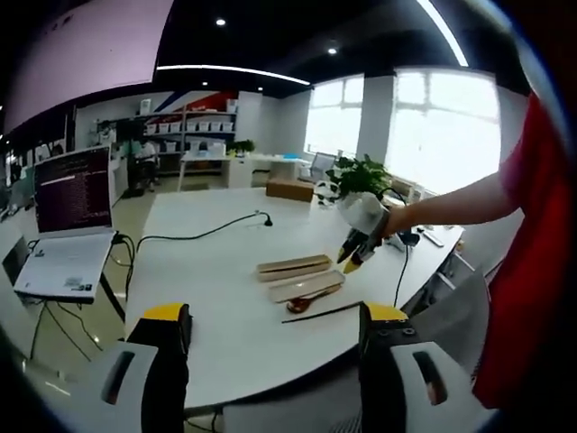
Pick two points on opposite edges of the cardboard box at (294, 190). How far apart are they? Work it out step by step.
True size: about 30.3 cm
Opposite edges: (266, 185), (312, 193)
Apparent size = sqrt((312 - 266)^2 + (193 - 185)^2) = 47 px
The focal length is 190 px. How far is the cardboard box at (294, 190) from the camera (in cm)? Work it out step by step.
Depth = focal length * true size / apparent size = 190 * 30.3 / 47 = 122.5 cm
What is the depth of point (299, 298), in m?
0.450
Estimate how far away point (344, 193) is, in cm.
116.4
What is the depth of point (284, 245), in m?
0.696
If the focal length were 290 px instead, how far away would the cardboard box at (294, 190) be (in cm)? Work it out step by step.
Depth = focal length * true size / apparent size = 290 * 30.3 / 47 = 187.0 cm
